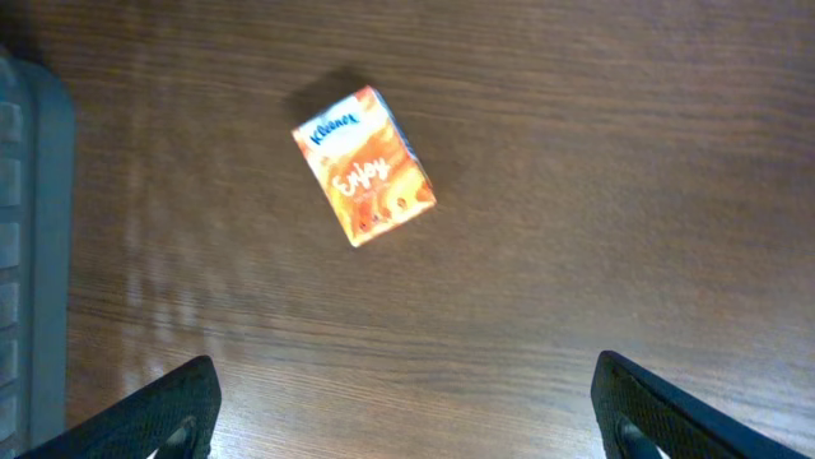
Operator: To center the small orange tissue pack seen at (366, 167) on the gripper's axis, what sideways and vertical motion is required?
Robot: left 2.3 cm, then up 0.2 cm
Operator: Question for the scene: gripper goes 30 cm ahead in its facing direction — is the small orange tissue pack seen at (366, 167) still beyond it? (Y/N)
Robot: N
